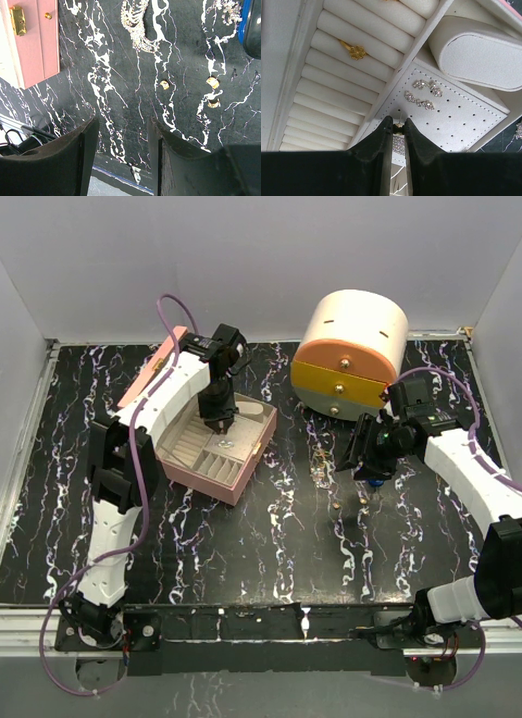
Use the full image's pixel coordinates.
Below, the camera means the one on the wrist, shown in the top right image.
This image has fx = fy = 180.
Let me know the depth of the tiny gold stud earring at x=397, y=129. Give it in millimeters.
145 millimeters.
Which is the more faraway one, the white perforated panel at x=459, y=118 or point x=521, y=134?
Looks like point x=521, y=134.
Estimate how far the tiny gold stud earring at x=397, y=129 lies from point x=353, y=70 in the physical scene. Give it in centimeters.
About 5.8 centimeters, straight-line.
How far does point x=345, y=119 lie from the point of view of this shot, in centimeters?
Depth: 15.8 centimeters.
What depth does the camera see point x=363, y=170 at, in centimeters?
About 4.5 centimeters.
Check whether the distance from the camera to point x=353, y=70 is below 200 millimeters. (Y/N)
Y
